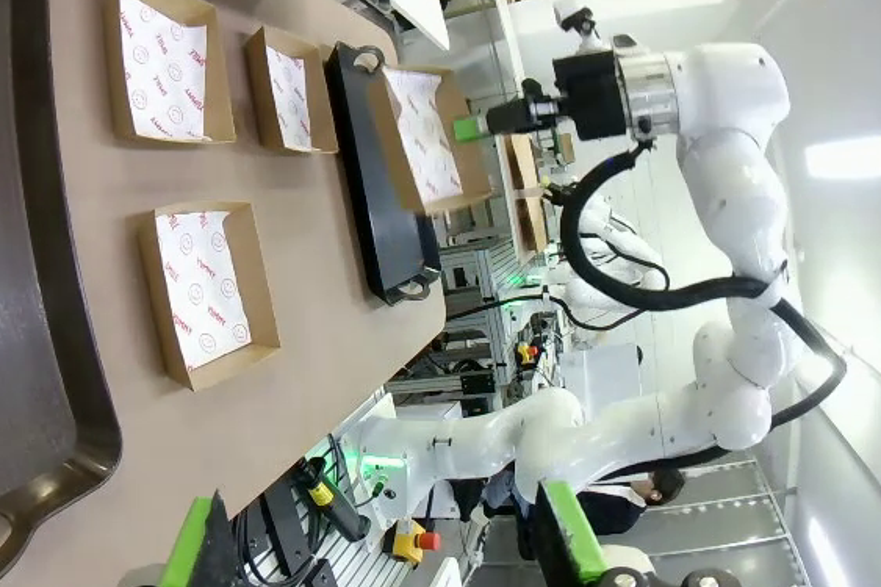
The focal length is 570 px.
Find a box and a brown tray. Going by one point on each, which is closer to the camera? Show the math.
Box: at (238, 226), depth ≈ 51.0 cm
Brown tray: at (10, 429), depth ≈ 28.2 cm
Comparison: 28.2 < 51.0
Answer: brown tray
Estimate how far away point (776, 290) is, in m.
0.491
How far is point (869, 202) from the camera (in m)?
2.058
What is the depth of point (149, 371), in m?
0.408
